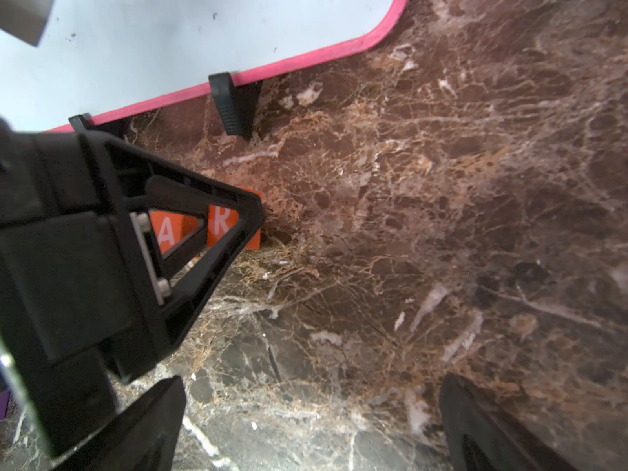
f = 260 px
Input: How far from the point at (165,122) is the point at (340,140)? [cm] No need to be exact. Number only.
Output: 15
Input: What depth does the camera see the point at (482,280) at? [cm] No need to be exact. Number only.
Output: 11
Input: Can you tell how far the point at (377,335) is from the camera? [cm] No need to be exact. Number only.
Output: 12
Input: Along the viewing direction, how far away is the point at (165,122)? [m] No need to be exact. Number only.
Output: 0.21
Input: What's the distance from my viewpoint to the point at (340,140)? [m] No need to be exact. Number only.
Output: 0.15
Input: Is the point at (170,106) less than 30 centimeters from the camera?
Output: yes
